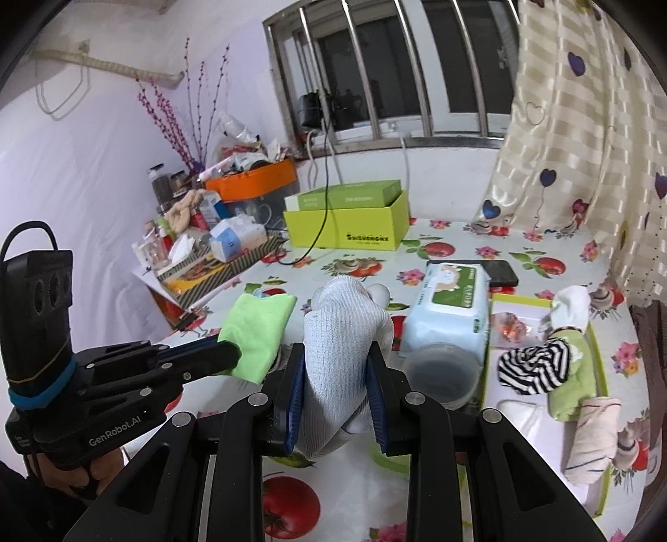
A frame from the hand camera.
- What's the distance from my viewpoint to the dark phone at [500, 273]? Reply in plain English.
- Estimated at 14.6 in.
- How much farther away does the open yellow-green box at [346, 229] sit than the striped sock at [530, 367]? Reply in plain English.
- Looks like 13.9 in.
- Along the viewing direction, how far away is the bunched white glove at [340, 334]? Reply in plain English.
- Maybe 4.1 in.
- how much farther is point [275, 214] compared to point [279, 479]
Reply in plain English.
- Estimated 22.8 in.
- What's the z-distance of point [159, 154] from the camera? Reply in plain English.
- The depth is 33.2 in.
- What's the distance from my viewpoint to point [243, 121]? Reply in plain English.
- The camera is 29.6 in from point [243, 121].
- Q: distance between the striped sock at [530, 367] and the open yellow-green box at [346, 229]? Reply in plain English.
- Straight line: 17.4 in.
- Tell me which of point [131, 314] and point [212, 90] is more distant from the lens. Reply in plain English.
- Point [131, 314] is the more distant one.
